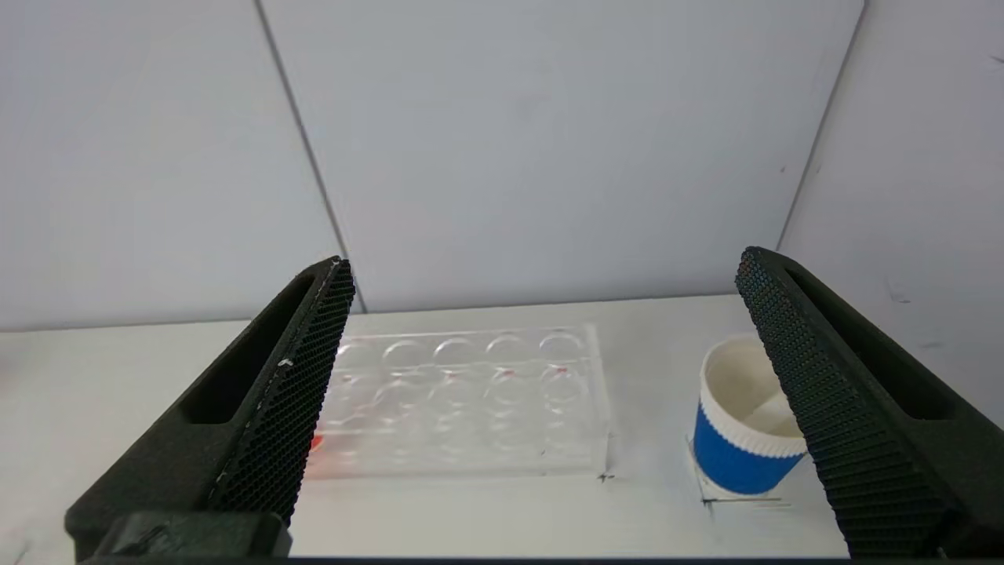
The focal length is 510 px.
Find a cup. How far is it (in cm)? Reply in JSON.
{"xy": [747, 434], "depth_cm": 28.2}
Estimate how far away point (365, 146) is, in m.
0.40
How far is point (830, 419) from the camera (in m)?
0.09
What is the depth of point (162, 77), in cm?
35.6
